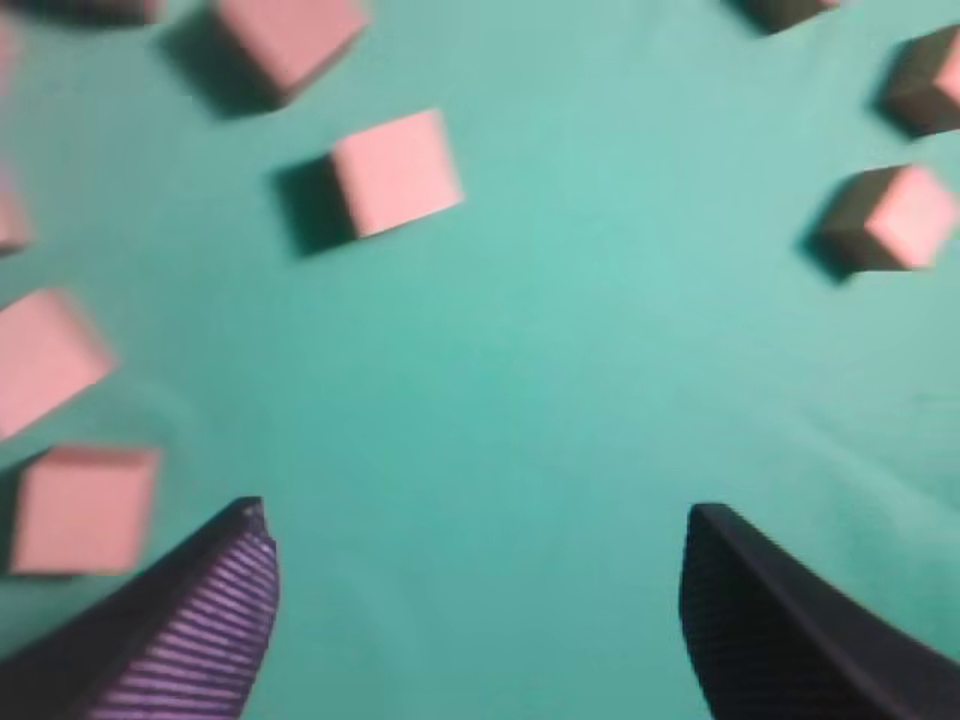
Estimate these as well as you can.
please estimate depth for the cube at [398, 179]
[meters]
0.234 meters.
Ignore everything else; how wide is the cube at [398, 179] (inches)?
Approximately 1.4 inches.
